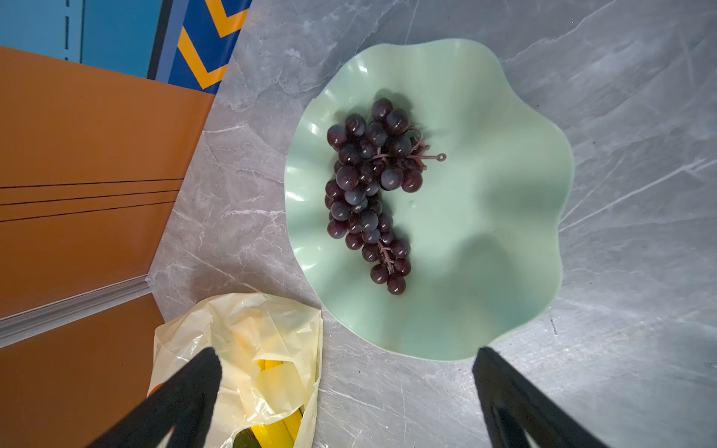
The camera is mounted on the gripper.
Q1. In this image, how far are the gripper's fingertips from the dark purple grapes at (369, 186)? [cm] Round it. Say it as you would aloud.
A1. Fifteen centimetres

